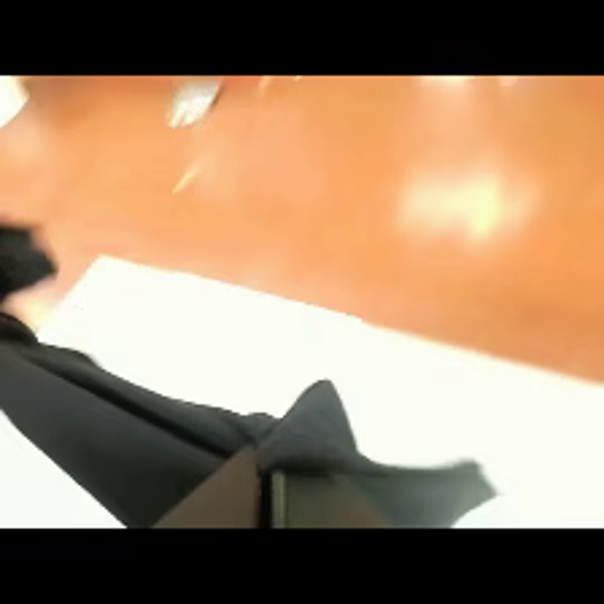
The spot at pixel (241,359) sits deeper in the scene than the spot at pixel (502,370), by 12.3cm.
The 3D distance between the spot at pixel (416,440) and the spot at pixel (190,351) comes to 34.0cm.
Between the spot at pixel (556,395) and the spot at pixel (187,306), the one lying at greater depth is the spot at pixel (187,306).
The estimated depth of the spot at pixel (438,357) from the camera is 74.9cm.
